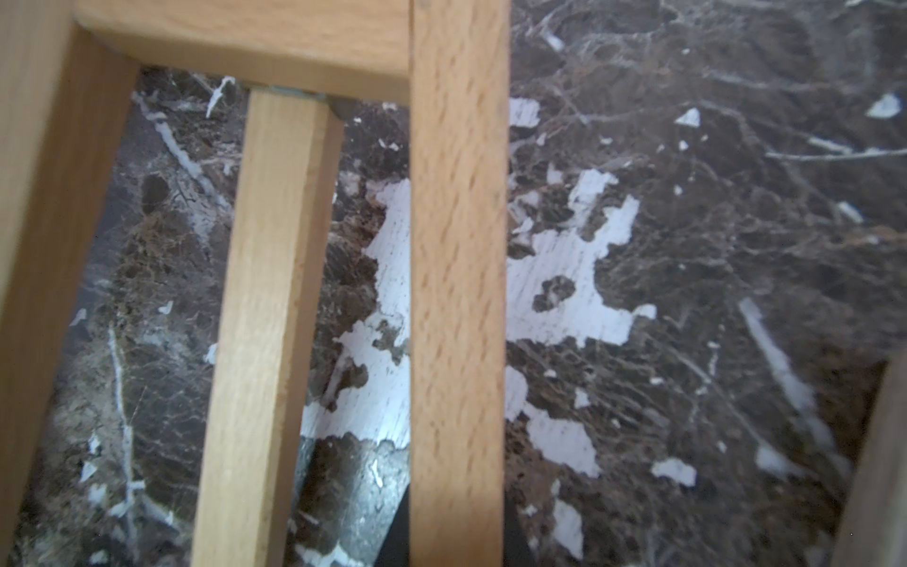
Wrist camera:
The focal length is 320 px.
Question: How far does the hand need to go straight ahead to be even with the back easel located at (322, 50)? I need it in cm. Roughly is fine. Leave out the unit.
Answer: 2

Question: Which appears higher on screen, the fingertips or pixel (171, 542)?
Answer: the fingertips

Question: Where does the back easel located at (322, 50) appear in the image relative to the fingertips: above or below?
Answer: above

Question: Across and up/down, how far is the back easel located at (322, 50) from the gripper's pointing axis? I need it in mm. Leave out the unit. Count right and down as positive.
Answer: [-33, -99]

